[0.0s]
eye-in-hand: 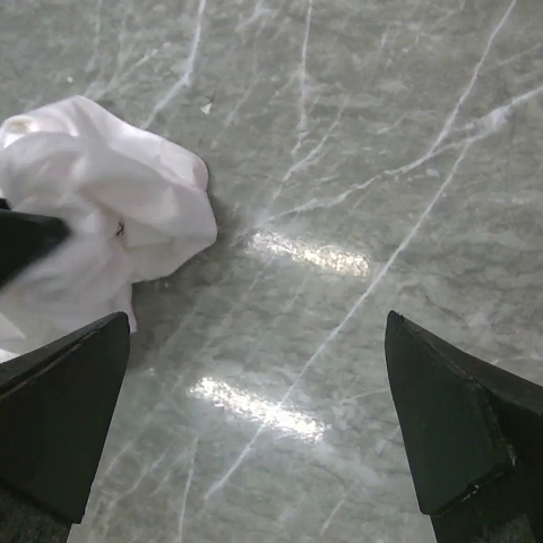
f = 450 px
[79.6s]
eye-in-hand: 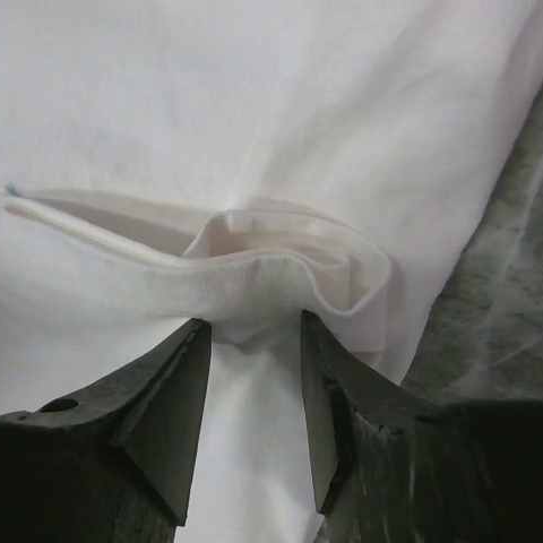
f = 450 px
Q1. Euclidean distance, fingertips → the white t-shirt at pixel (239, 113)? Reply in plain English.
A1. approx 68 mm

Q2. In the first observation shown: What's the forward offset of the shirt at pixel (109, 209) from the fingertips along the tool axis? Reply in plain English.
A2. 142 mm forward.

